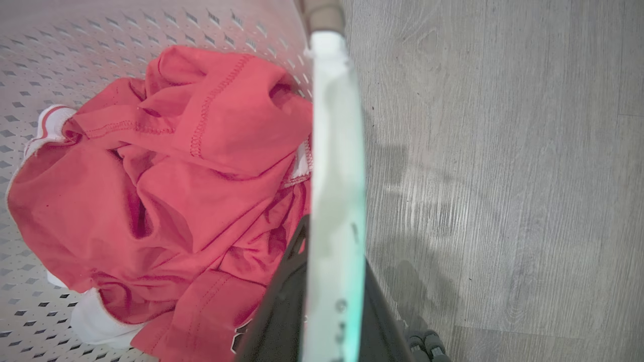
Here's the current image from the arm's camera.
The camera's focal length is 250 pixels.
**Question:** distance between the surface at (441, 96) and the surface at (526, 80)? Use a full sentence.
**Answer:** As the crow flies, the surface at (441, 96) to the surface at (526, 80) is 11.2 cm.

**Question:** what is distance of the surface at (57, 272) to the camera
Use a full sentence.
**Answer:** From the viewpoint of this photo, the surface at (57, 272) is 16.3 cm away.

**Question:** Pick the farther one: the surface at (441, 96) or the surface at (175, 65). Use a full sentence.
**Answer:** Of the pair the surface at (441, 96) and the surface at (175, 65), the one farther out is the surface at (441, 96).

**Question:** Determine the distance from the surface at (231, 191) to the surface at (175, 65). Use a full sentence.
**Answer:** The straight-line distance between the surface at (231, 191) and the surface at (175, 65) is 7.9 cm.

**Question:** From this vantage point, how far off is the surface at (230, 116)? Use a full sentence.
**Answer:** The z-distance from the camera to the surface at (230, 116) is 11.5 cm.

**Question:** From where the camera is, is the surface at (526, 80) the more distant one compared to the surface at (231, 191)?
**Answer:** Yes

